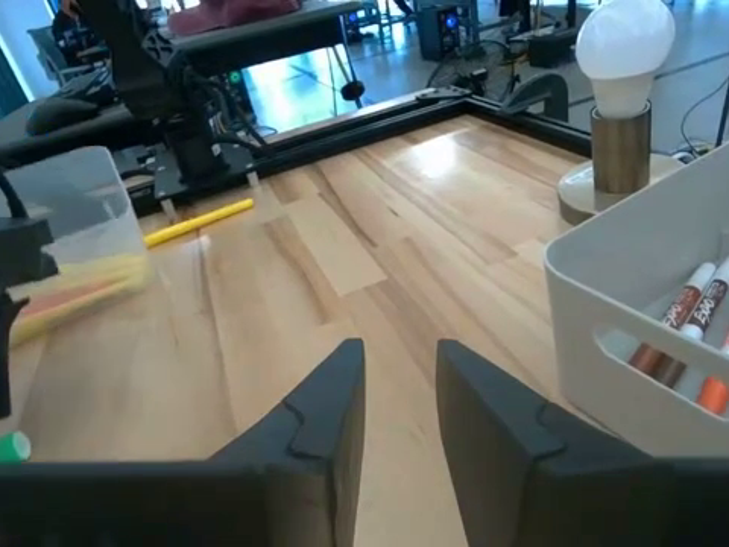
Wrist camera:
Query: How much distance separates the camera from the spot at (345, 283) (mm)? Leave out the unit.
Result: 387
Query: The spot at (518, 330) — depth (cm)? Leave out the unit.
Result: 30.7
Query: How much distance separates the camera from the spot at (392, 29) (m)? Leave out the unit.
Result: 4.784
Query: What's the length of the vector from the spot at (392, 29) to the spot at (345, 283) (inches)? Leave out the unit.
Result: 196.9
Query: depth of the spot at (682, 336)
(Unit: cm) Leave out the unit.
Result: 17.3
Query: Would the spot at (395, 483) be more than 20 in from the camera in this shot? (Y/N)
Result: N
